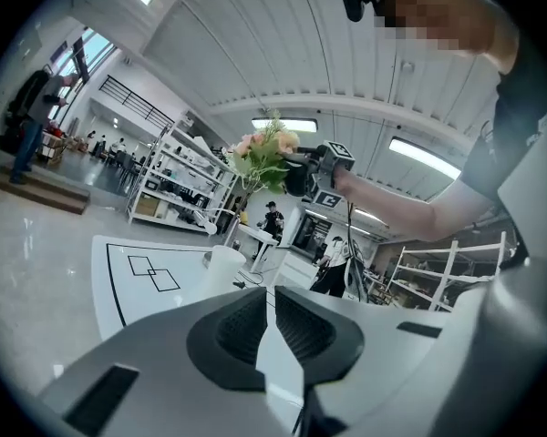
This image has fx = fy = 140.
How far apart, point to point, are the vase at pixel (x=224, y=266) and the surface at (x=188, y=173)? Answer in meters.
2.948

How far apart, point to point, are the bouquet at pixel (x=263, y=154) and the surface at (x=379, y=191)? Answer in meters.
0.264

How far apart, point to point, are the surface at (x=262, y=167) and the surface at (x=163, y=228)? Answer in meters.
3.064

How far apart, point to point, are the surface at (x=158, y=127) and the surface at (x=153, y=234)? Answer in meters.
6.596

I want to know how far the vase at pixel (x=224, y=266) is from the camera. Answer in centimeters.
20.4

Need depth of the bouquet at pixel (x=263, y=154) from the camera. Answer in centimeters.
25.3

